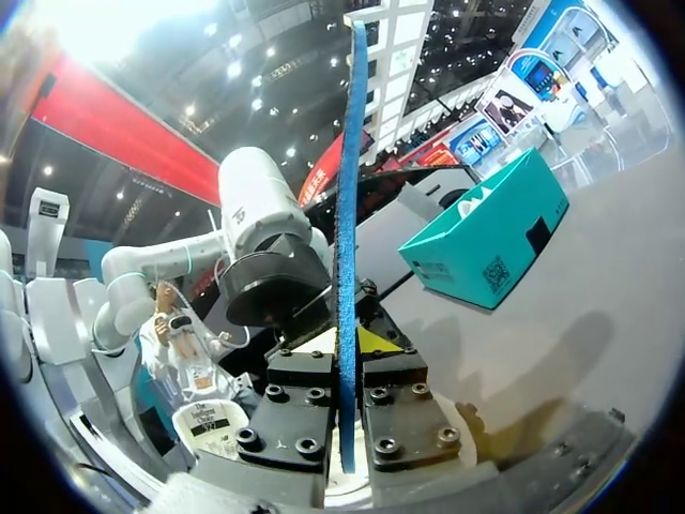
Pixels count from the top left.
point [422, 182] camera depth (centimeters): 261.0
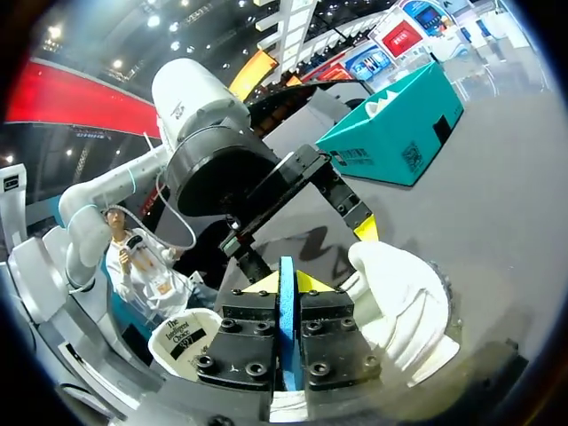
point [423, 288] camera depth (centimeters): 6.8
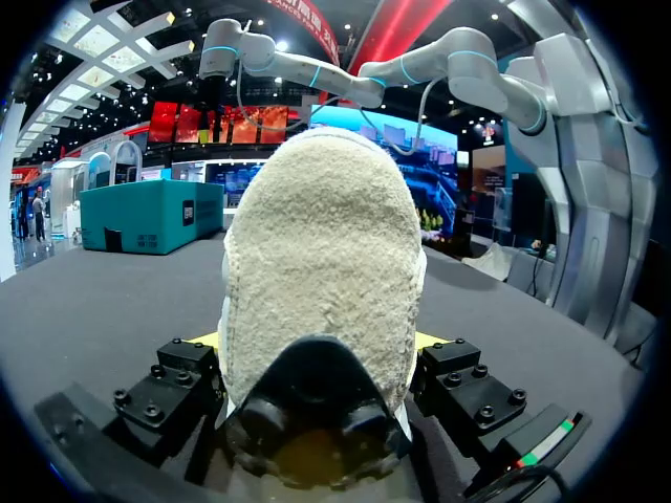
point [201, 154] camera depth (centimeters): 457.1
